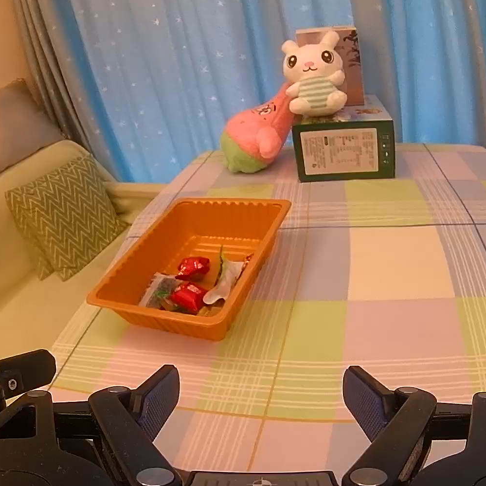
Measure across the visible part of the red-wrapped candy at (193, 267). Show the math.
Actual size: about 4.5 cm
Edges: (178, 267), (209, 269)
Size in the image = sqrt((209 - 178)^2 + (269 - 267)^2) = 31 px
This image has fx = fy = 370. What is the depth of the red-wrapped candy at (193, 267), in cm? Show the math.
Depth = focal length * actual size / size in the image = 370 * 4.5 / 31 = 53.7 cm
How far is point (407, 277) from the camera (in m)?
0.477
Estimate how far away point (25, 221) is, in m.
1.149
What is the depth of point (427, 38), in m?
0.732
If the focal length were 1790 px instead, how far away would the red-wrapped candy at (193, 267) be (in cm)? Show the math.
Depth = focal length * actual size / size in the image = 1790 * 4.5 / 31 = 259.8 cm
